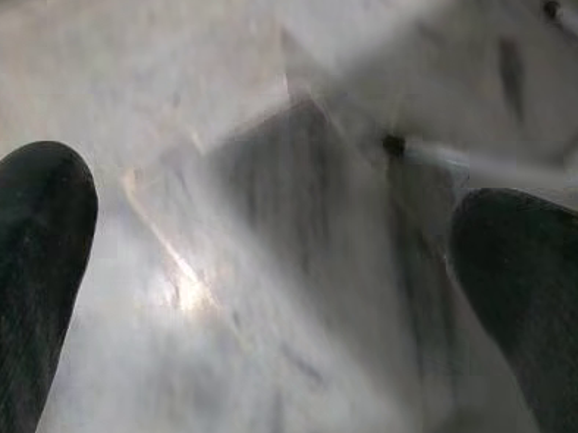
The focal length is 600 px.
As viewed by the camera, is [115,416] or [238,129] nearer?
[115,416]

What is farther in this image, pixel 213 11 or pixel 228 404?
pixel 213 11

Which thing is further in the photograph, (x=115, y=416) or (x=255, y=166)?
(x=255, y=166)

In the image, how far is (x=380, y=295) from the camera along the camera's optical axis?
85.1 cm

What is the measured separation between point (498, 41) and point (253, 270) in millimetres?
619

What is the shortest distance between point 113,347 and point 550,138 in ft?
2.540

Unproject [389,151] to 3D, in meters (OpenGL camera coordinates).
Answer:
(0.150, 0.096, -0.912)

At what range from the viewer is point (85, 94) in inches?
30.43

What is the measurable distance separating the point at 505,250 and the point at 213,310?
68.0cm

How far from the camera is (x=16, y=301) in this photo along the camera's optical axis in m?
0.067

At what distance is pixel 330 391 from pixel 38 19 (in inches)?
24.75

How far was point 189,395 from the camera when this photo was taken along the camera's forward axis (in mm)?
716

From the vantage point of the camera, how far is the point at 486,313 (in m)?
0.098

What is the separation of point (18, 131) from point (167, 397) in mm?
377

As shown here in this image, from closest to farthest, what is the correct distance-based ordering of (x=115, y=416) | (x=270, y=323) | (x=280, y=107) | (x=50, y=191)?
1. (x=50, y=191)
2. (x=115, y=416)
3. (x=270, y=323)
4. (x=280, y=107)

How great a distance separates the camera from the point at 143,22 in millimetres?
828

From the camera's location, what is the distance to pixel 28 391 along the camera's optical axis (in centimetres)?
7.3

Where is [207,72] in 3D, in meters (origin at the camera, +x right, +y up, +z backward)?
(-0.117, 0.205, -0.843)

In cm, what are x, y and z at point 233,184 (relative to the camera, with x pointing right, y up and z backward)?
(-7.5, 4.2, -81.2)

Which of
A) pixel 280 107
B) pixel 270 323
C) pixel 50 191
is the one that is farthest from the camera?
pixel 280 107

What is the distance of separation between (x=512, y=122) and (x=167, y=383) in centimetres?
69.0

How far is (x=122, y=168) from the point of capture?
763mm

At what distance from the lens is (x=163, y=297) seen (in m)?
0.735
